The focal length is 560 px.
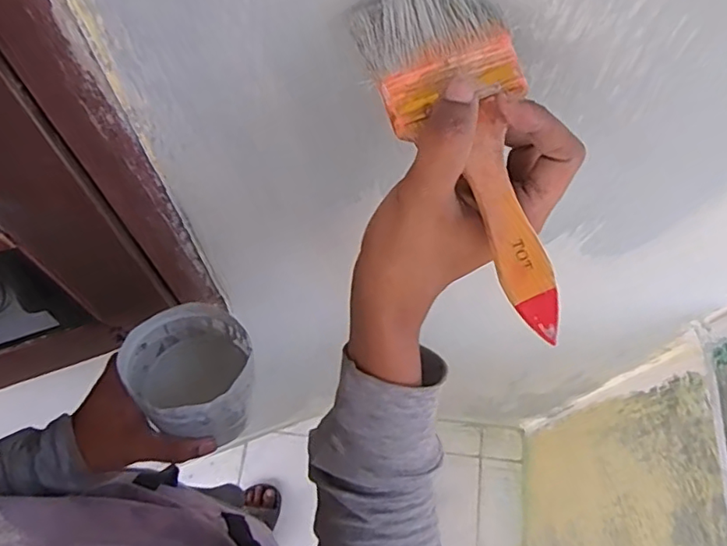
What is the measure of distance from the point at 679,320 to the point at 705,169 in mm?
342

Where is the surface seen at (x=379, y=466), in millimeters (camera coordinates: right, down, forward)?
(9, 109, 317)

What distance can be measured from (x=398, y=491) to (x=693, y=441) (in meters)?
0.609

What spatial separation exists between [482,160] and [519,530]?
1336 mm

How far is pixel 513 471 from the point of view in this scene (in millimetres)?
1429

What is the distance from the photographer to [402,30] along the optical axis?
0.921 feet

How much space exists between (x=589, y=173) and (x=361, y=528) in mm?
303

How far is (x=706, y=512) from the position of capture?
0.709m

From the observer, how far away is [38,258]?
1.378ft

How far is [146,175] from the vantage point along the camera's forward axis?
0.409 meters

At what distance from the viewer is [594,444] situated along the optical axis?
1057mm

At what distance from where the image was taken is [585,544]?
1.043 meters

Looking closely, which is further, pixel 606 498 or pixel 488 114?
pixel 606 498

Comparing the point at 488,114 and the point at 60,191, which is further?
the point at 60,191

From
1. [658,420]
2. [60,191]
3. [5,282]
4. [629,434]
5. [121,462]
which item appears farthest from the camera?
[629,434]

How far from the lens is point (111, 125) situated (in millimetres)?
355

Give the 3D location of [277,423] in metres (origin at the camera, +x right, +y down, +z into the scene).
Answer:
(-0.213, 0.374, 1.394)

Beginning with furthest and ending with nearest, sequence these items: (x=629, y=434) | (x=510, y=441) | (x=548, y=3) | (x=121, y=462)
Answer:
(x=510, y=441), (x=629, y=434), (x=121, y=462), (x=548, y=3)

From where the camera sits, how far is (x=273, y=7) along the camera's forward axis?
0.299m

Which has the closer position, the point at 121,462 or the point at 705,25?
the point at 705,25

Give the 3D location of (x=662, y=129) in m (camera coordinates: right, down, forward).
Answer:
(0.203, -0.097, 0.380)

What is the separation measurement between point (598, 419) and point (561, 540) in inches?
11.27

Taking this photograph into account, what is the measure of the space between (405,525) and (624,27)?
303 millimetres
